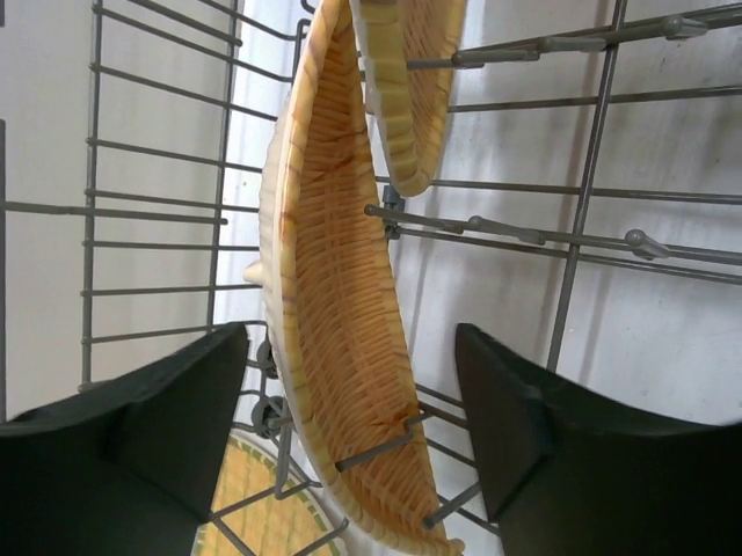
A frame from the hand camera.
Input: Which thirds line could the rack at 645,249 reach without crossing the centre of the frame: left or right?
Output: right
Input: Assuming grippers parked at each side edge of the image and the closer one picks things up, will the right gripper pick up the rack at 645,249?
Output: yes
